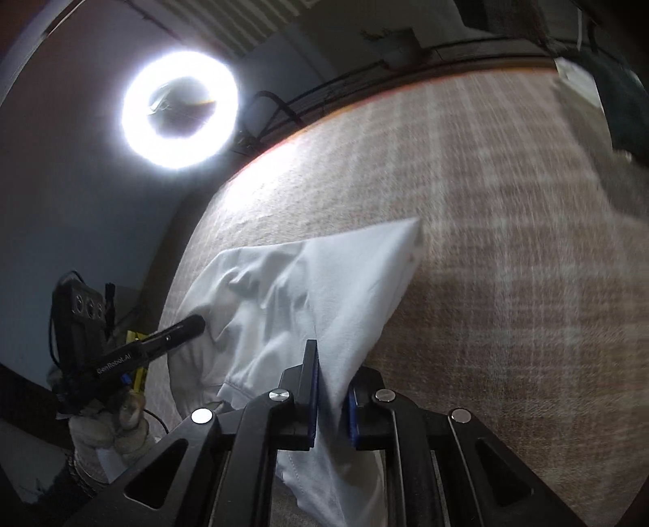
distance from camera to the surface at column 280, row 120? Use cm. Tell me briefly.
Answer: It's about 87.2 centimeters away.
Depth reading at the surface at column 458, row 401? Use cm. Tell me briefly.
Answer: Its depth is about 10.7 centimeters.
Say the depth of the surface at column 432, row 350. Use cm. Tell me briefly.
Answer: Looks like 12.8 centimeters.
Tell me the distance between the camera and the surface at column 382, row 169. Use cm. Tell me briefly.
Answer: Estimated at 21.2 centimeters.
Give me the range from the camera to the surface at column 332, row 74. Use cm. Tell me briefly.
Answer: That's 102.1 centimeters.
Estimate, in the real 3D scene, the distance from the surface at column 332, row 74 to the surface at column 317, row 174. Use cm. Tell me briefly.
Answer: About 124.9 centimeters, straight-line.
